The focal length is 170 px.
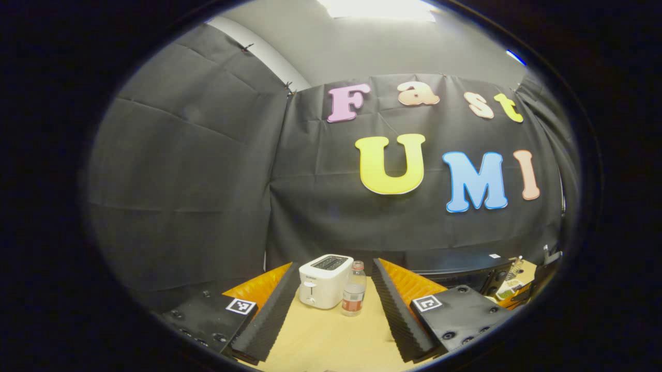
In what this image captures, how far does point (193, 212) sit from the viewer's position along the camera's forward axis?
1.596ft

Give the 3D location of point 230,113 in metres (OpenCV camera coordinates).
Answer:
(-0.540, -0.463, 0.684)

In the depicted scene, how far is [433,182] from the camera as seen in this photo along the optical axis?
2.137 feet

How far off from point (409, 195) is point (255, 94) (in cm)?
114.0

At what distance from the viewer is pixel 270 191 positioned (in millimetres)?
923

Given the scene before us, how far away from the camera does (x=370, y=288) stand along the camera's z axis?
1.811ft

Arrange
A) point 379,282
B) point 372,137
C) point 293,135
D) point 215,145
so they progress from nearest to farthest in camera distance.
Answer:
point 379,282, point 215,145, point 372,137, point 293,135

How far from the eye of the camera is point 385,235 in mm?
682

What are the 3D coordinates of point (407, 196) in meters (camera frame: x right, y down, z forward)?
(0.344, 0.036, 0.687)

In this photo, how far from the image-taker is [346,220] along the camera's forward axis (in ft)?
2.510

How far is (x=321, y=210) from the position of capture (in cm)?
82.3

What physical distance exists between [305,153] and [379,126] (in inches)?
18.12

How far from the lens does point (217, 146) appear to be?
62.0 centimetres

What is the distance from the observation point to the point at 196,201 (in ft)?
1.666

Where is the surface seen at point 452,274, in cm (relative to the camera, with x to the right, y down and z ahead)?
(31.0, 24.8, 27.9)

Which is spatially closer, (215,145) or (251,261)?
(215,145)

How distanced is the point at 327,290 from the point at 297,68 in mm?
3109

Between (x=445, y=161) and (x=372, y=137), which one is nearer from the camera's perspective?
(x=445, y=161)

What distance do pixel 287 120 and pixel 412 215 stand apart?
108.0 cm

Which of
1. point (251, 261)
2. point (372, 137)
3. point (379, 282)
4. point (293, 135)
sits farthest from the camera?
point (293, 135)

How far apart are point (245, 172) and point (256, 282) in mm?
795

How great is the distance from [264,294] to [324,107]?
3.861 feet

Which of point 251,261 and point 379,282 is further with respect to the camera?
point 251,261
